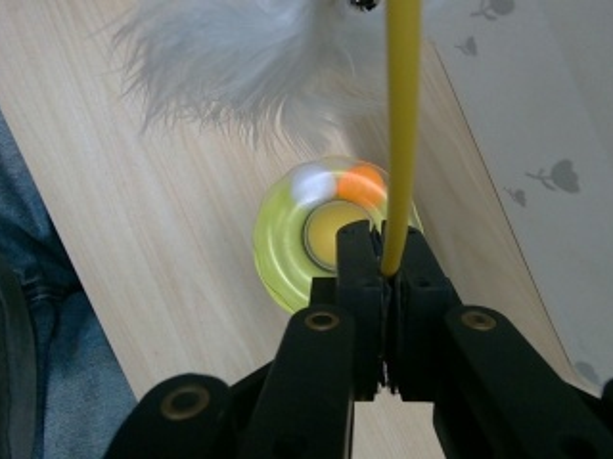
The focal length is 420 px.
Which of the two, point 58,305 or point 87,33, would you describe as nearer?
point 87,33

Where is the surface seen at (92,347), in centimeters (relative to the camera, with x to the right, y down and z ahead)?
(-15.5, 8.6, 31.5)

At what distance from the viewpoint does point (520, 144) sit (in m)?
0.228

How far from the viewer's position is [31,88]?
284mm

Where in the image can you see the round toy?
(299, 238)

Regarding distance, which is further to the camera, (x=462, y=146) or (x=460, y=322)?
(x=462, y=146)

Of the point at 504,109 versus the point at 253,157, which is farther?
the point at 253,157

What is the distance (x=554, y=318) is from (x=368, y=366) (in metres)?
0.245

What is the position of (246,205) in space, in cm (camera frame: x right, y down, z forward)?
(-4.0, -1.6, 28.4)

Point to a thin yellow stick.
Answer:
(403, 134)

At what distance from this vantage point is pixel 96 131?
0.284 metres

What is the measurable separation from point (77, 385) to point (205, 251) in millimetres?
129

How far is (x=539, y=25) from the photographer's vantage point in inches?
7.10

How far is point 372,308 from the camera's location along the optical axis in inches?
3.20

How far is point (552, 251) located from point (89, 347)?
1.063 ft

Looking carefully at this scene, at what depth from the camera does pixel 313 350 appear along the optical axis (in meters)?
0.066

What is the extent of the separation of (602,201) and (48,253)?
372 mm

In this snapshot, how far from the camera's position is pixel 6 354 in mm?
279

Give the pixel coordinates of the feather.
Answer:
[242,65]

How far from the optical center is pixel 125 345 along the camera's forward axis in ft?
0.920
